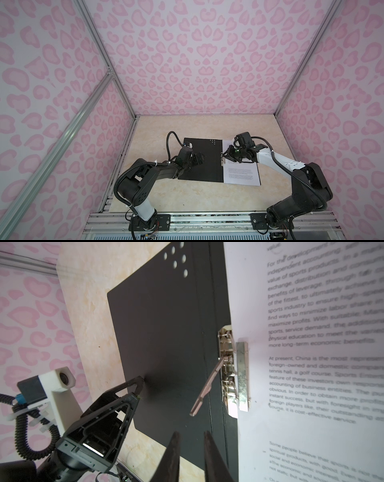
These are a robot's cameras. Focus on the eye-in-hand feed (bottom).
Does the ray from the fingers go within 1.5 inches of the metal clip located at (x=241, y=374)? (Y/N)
N.
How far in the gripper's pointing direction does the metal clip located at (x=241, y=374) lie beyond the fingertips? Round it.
2 inches.
